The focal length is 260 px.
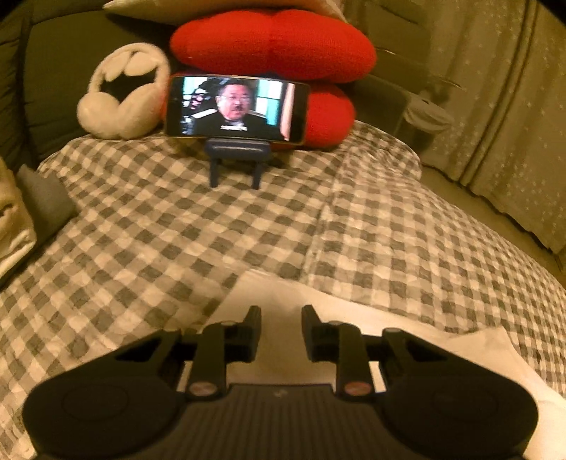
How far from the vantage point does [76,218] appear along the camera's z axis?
0.237 m

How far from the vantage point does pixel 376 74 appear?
1.160m

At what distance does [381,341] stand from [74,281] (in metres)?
0.242

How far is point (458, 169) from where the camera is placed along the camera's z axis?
148.1 cm

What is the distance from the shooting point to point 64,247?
0.680 feet

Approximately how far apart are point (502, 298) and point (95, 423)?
39.1cm

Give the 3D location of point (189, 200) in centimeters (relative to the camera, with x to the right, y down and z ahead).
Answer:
(-10.0, -5.4, 28.0)

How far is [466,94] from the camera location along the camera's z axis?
1.171 m

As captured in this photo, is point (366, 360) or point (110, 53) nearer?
point (366, 360)

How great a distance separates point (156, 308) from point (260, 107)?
23.3cm

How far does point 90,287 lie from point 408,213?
358mm

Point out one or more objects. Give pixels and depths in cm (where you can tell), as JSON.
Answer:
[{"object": "small dark stand", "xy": [238, 150], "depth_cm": 27.1}, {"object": "phone", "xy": [237, 110], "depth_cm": 26.5}, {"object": "curtain", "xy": [502, 106]}]

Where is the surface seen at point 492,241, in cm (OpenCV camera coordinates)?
(35.7, -1.3, 33.9)

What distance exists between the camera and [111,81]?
31.4 centimetres

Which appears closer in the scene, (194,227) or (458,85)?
(194,227)

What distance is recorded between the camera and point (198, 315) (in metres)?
0.192

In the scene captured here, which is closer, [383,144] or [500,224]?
[383,144]

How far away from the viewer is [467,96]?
1175 millimetres
